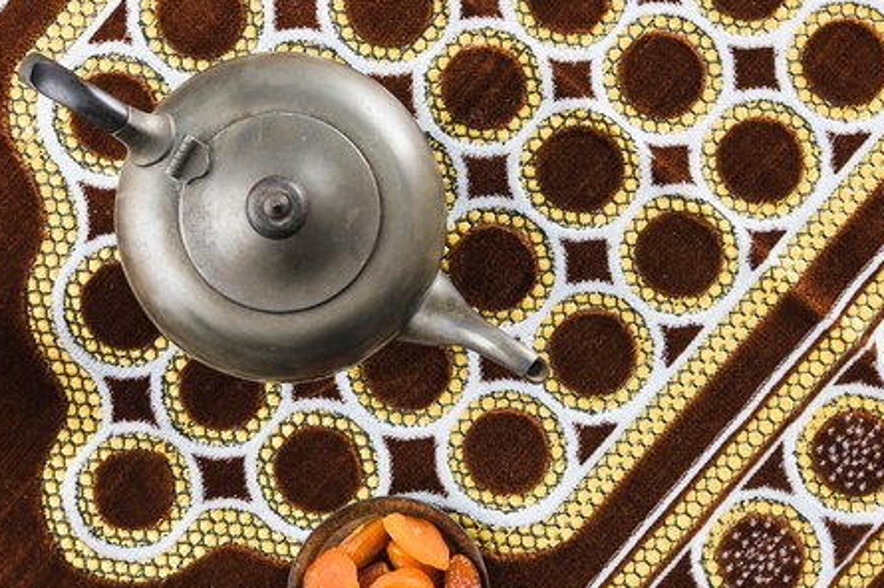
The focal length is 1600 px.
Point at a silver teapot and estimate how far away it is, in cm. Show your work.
Position in the image: (283, 217)
Opposite edges: (24, 62), (545, 376)
Span in the image = √((545 - 24)² + (376 - 62)²) = 608 px
True span ≈ 27.8 cm
Depth = focal length × true span / span in the image = 1600 × 27.8 / 608 = 73.2 cm
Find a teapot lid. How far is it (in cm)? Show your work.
Position in the image: (281, 211)
Opposite edges: (219, 291), (342, 134)
Span in the image = √((342 - 219)² + (291 - 134)²) = 199 px
True span ≈ 9.0 cm
Depth = focal length × true span / span in the image = 1600 × 9.0 / 199 = 72.4 cm
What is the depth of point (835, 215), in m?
0.940
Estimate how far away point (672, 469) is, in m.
0.939
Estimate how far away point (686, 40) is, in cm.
94.4
